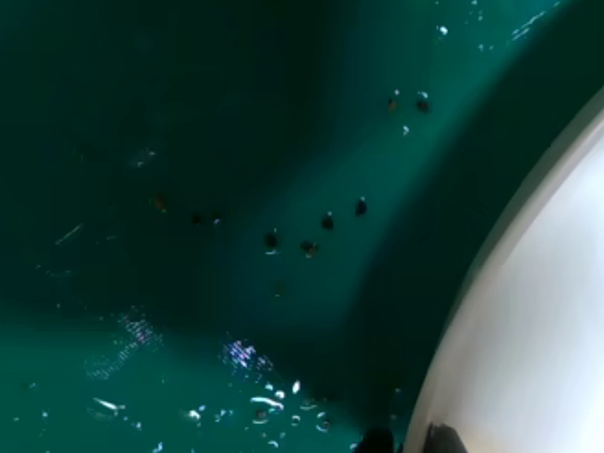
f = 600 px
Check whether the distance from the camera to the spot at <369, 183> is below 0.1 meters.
yes
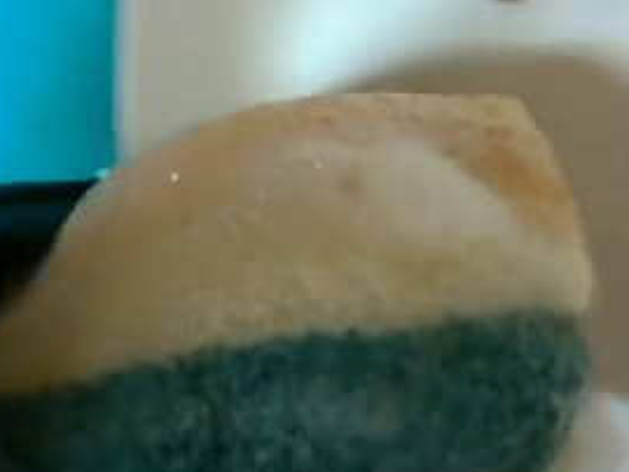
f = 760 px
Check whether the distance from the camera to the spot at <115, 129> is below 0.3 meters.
yes
